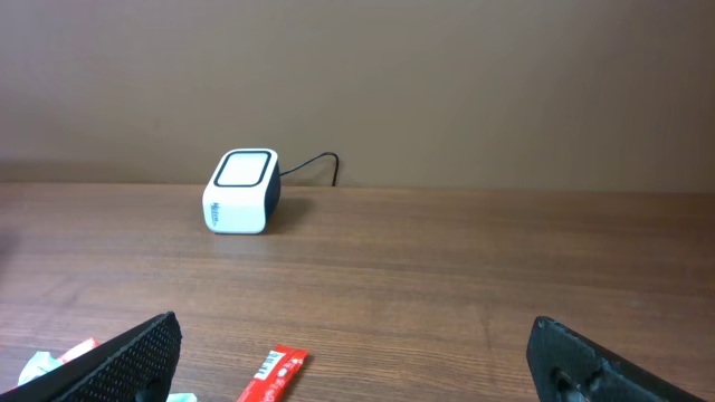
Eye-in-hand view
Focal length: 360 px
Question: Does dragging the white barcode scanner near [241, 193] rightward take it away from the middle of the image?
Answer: no

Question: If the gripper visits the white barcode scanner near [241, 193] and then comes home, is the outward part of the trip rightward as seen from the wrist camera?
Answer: no

